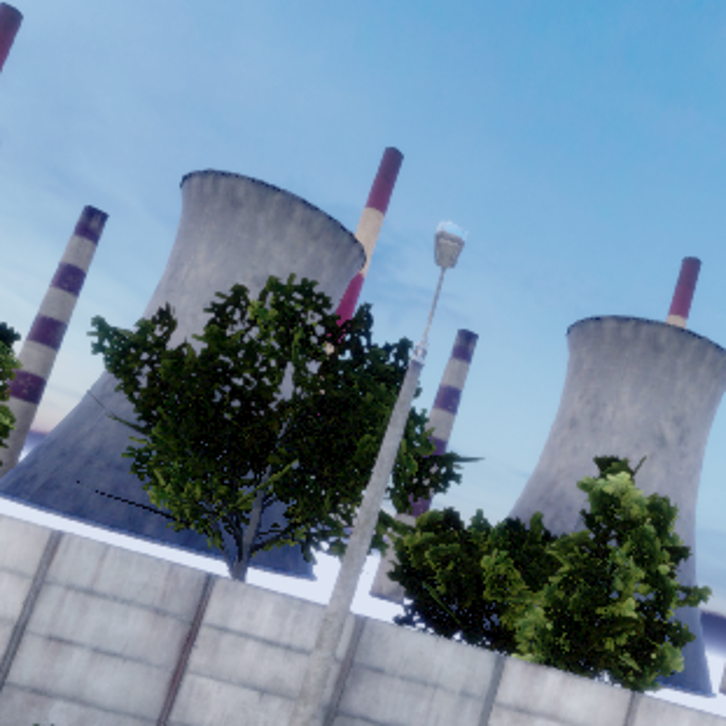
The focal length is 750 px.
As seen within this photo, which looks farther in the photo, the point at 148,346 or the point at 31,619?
the point at 148,346

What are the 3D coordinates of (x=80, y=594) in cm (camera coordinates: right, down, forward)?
(-509, 444, 1463)

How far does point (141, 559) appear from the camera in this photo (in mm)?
14754

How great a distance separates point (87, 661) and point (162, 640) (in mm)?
1323

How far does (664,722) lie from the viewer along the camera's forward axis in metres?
13.4

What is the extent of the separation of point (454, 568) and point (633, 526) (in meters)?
5.04

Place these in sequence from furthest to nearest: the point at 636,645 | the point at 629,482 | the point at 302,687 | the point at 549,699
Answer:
1. the point at 629,482
2. the point at 636,645
3. the point at 549,699
4. the point at 302,687

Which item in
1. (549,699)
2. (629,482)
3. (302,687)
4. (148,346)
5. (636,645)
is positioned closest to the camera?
(302,687)

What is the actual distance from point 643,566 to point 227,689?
9.53 m

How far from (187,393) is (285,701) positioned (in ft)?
20.5

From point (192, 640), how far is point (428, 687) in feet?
14.8

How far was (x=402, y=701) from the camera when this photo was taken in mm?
13813

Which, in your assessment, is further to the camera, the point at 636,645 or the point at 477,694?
the point at 636,645

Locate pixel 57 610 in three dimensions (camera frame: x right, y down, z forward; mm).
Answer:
(-5482, 4713, 14568)

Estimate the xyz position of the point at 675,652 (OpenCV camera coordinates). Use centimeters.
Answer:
(767, 718, 1652)

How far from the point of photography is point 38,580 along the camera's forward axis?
14667 millimetres

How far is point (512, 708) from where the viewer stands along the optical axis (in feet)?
44.8

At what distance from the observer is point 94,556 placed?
14.8 m

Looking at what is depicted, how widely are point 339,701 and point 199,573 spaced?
3.62 metres

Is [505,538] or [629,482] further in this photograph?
[505,538]

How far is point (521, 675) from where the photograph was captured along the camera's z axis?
1383 centimetres

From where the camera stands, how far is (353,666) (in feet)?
46.0

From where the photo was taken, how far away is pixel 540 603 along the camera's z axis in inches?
671
